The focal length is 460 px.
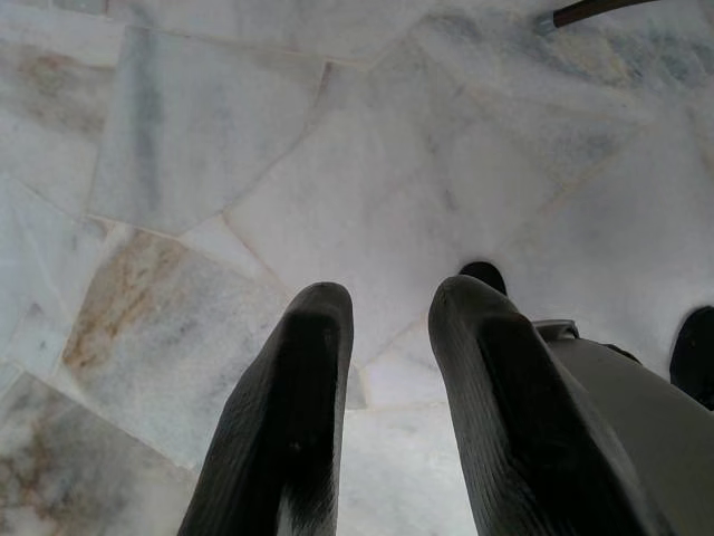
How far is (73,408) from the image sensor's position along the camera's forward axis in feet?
2.52

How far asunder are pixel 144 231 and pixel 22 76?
363 mm

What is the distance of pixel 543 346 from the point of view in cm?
6.9

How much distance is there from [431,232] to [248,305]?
299mm

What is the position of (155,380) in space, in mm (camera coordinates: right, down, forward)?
(-335, 182, 739)

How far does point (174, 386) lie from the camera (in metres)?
0.73

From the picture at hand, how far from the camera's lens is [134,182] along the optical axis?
28.99 inches

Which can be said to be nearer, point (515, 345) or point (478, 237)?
point (515, 345)

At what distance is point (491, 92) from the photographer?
631 mm

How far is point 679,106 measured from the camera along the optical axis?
0.60 meters

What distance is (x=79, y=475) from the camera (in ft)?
2.52

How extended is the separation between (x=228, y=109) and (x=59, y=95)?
31.7 cm

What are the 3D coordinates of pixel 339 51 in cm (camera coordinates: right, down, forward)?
(-3.2, -31.8, 66.6)

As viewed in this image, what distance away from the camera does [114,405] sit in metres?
0.75

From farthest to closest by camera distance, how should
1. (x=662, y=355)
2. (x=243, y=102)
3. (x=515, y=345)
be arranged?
(x=243, y=102) → (x=662, y=355) → (x=515, y=345)

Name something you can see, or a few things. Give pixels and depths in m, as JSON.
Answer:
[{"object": "marble floor", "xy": [334, 168], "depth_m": 0.671}]

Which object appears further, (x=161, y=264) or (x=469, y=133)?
(x=161, y=264)

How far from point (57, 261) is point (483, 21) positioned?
77.6cm
